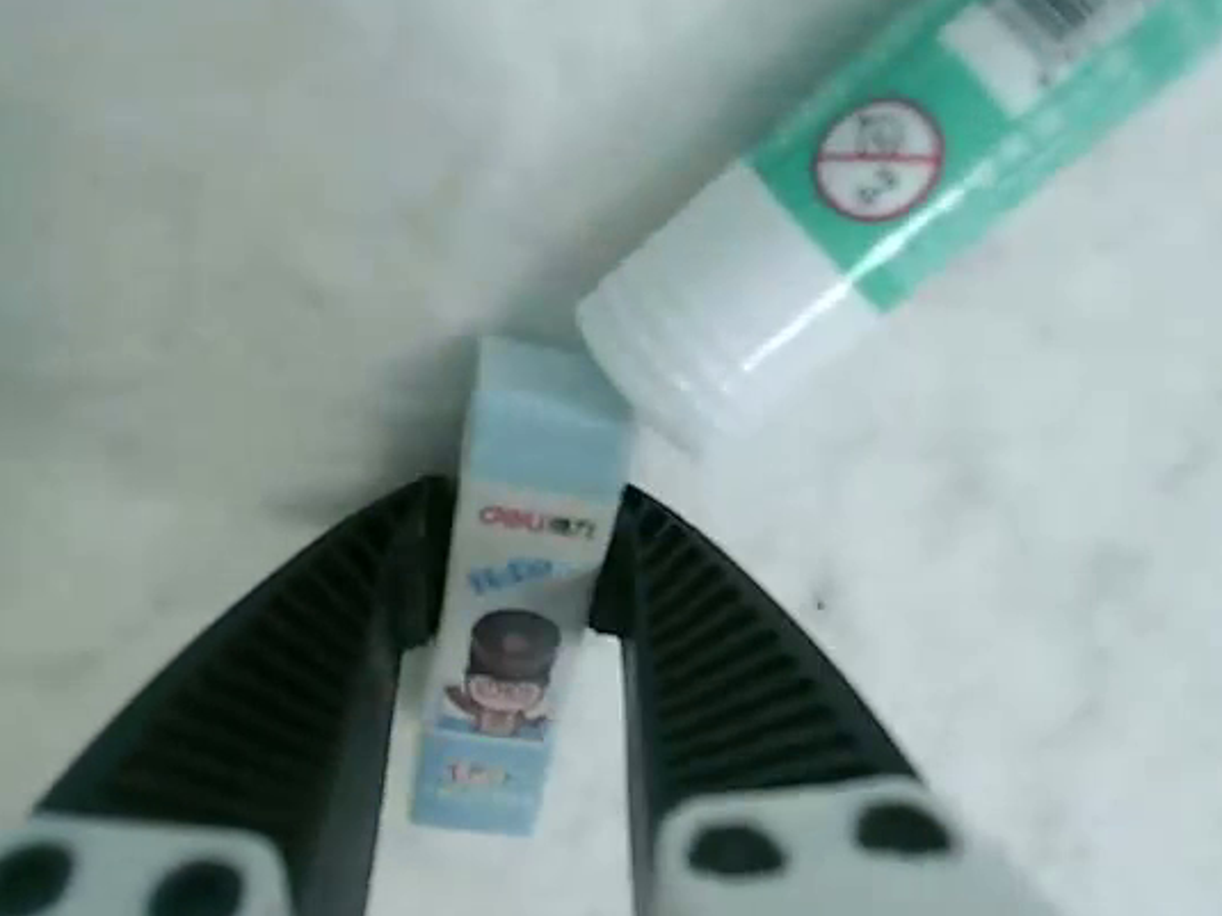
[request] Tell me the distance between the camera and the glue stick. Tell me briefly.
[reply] Estimated at 112 millimeters.
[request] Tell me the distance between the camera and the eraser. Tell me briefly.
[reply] Estimated at 130 millimeters.
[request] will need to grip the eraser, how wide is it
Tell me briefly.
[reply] About 18 millimeters across.
